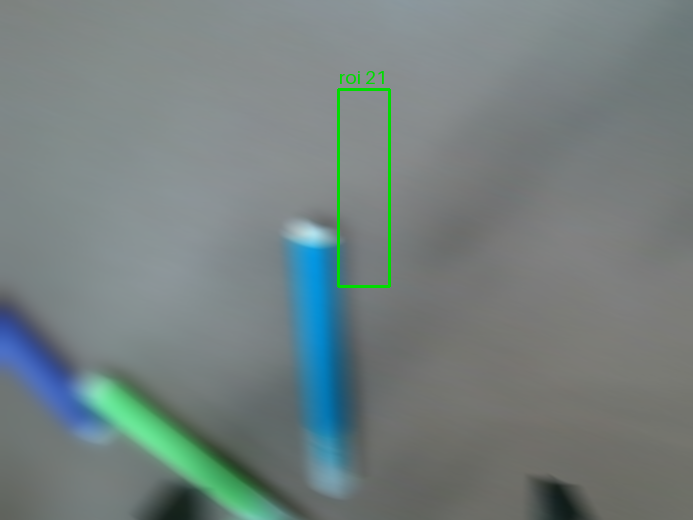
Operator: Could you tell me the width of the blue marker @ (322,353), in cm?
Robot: 1.7 cm
